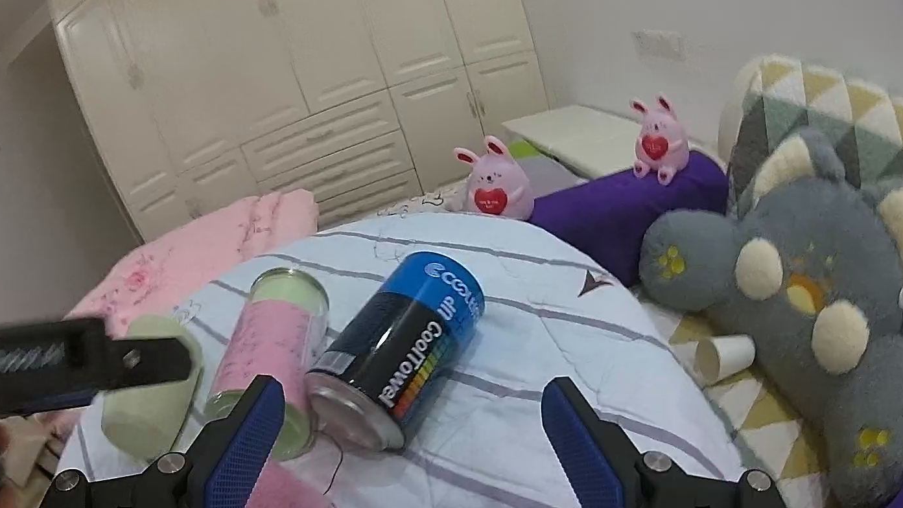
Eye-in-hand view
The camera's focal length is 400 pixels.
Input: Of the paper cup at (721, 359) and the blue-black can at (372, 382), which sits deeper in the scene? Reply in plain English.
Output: Of the paper cup at (721, 359) and the blue-black can at (372, 382), the camera is farther from the paper cup.
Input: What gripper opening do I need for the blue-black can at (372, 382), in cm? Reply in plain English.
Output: The width across the blue-black can at (372, 382) works out to 5.6 centimeters.
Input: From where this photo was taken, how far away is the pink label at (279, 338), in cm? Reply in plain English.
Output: Looking through the camera, the pink label at (279, 338) is about 23.7 centimeters away.
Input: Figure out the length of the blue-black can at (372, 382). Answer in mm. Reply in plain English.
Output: Measured along its longest side, the blue-black can at (372, 382) is about 125 millimeters.
